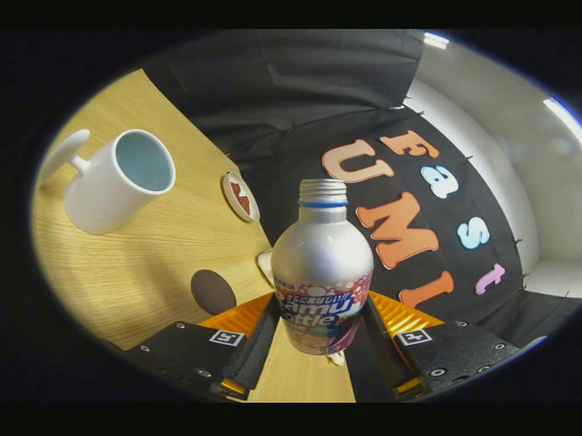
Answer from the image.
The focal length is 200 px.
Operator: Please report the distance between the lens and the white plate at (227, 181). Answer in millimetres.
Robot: 456 millimetres
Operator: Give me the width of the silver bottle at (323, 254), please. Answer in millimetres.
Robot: 58 millimetres
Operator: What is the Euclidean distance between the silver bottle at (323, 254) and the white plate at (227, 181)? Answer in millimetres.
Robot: 444 millimetres
